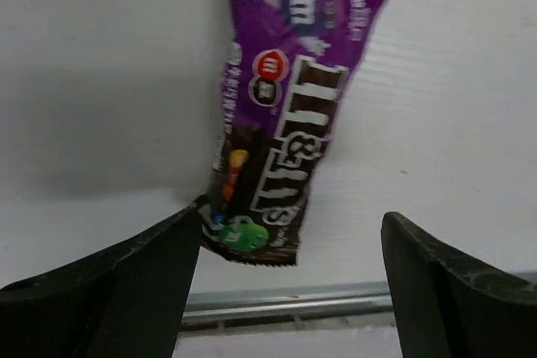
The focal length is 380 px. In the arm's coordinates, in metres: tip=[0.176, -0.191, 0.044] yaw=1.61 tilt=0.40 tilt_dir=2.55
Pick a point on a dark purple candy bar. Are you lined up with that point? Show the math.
Dark purple candy bar: pixel (306, 3)
Going straight down, the gripper lands at: (285, 209)
Gap right in the picture: about 0.008 m
Gap up in the picture: about 0.077 m
Picture right, in the arm's axes = (cos(yaw), sin(yaw)) = (cos(1.61), sin(1.61)) = (-0.039, 0.999)
Picture up, in the arm's axes = (-sin(yaw), cos(yaw)) = (-0.999, -0.039)
Move = gap right * picture right + gap up * picture up = 0.008 * (-0.039, 0.999) + 0.077 * (-0.999, -0.039) = (-0.077, 0.005) m
Target = tip + move = (0.176, -0.191) + (-0.077, 0.005) = (0.099, -0.186) m
Length of the move = sqrt((-0.077)^2 + 0.005^2) = 0.077 m
Lined up (within 0.02 m)? 0.077 >= 0.02, so no
